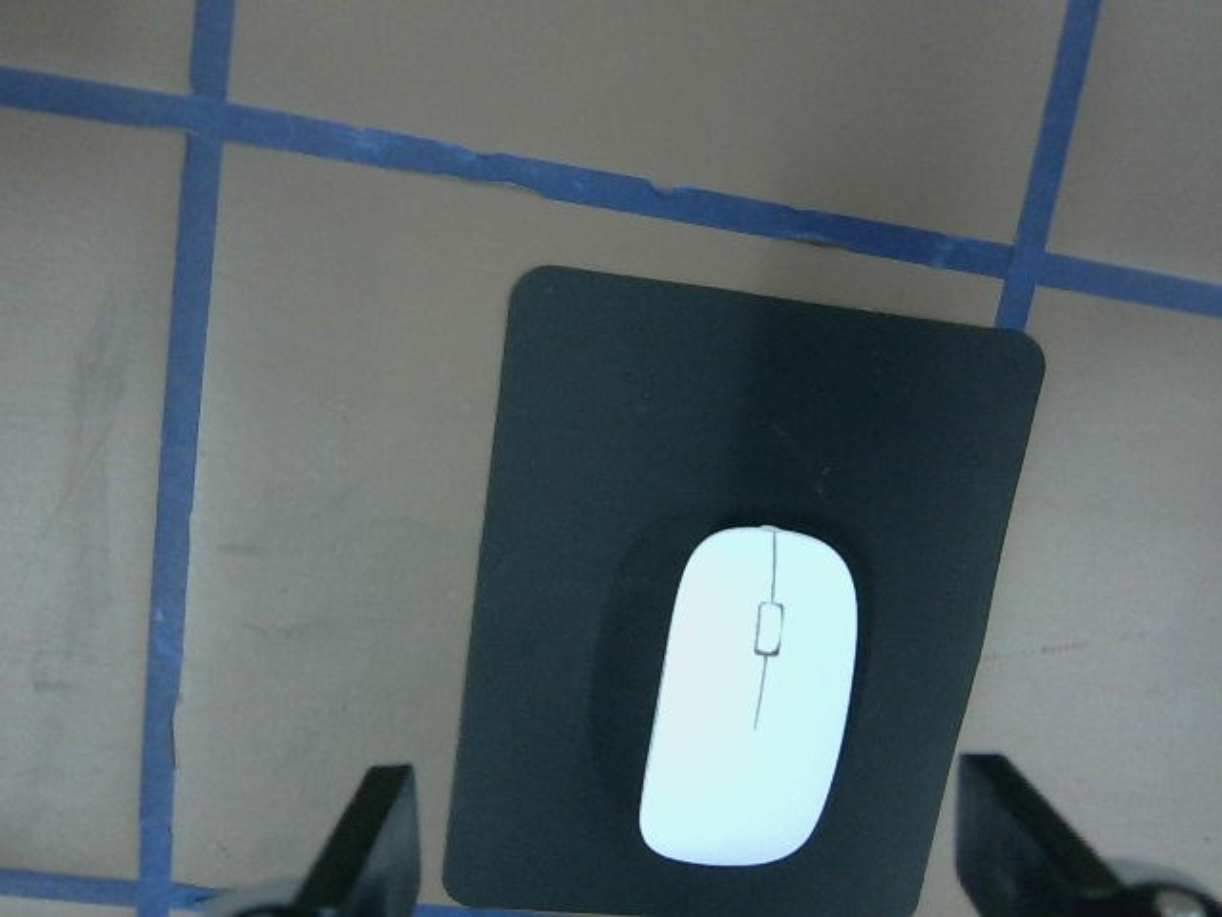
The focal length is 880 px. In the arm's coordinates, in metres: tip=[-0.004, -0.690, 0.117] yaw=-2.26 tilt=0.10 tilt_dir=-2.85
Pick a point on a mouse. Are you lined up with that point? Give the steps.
Mouse: at (760, 640)
Where the gripper would land: (623, 592)
Error right in the picture ≈ 0.041 m
Error up in the picture ≈ -0.014 m
Picture right, in the arm's axes = (cos(yaw), sin(yaw)) = (cos(-2.26), sin(-2.26)) = (-0.636, -0.772)
Picture up, in the arm's axes = (-sin(yaw), cos(yaw)) = (0.772, -0.636)
Move = error right × picture right + error up × picture up = 0.041 × (-0.636, -0.772) + (-0.014) × (0.772, -0.636) = (-0.037, -0.023) m
Target = tip + move = (-0.004, -0.690) + (-0.037, -0.023) = (-0.041, -0.713) m
Length of the move = √((-0.037)² + (-0.023)²) = 0.044 m
Lined up (within 0.02 m)? 0.044 ≥ 0.02, so no
